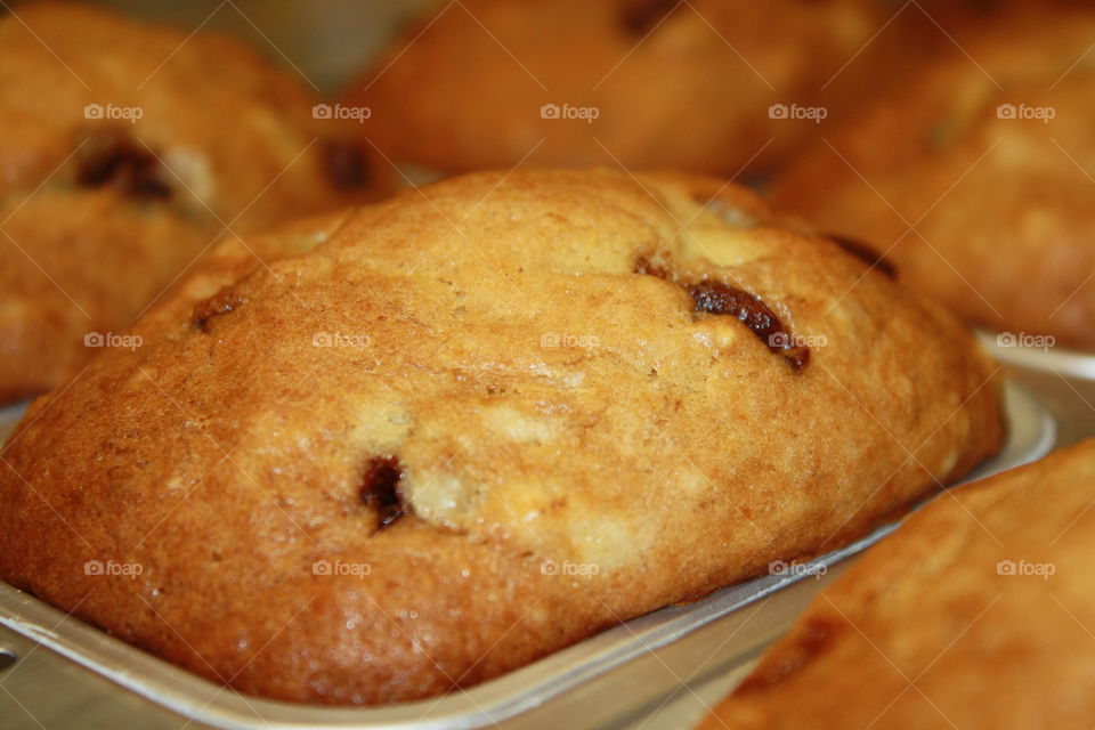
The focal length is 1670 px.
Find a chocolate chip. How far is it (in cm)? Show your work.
Location: (751, 318)
Edge pixels: (695, 284), (809, 358)
Size in pixels = sqrt((809 - 695)^2 + (358 - 284)^2) = 136 px
True size: about 1.1 cm
Depth = focal length * true size / size in pixels = 1670 * 1.1 / 136 = 13.5 cm
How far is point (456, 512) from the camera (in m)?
0.124
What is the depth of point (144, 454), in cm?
12.9
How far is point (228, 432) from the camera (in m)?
0.126
